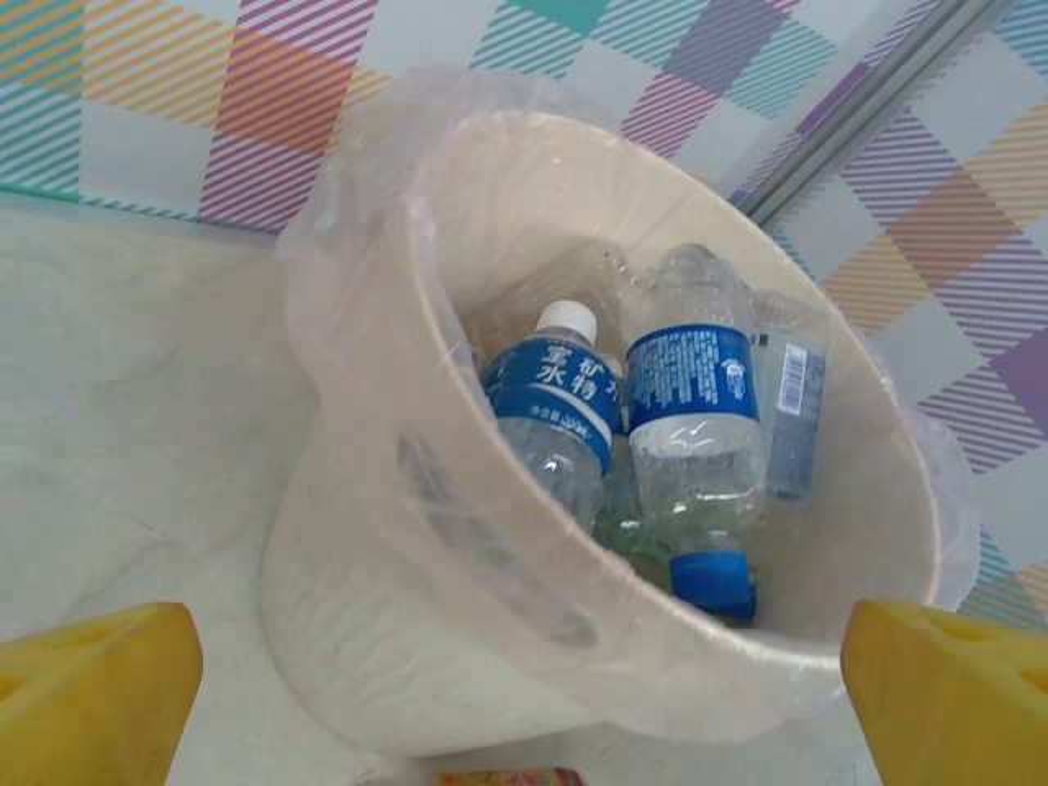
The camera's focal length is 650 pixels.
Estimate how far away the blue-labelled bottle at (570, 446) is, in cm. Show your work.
Real size ~ 8.5 cm
Opposite edges: (534, 333), (594, 518)
Size in pixels = sqrt((594 - 534)**2 + (518 - 333)**2) = 194 px
Depth = focal length * real size / size in pixels = 650 * 8.5 / 194 = 28.5 cm
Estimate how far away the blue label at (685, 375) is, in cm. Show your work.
Real size ~ 5.2 cm
Opposite edges: (629, 380), (751, 370)
Size in pixels = sqrt((751 - 629)**2 + (380 - 370)**2) = 122 px
Depth = focal length * real size / size in pixels = 650 * 5.2 / 122 = 27.7 cm
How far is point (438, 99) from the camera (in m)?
0.23
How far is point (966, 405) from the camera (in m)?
0.62
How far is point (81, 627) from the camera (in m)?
0.08
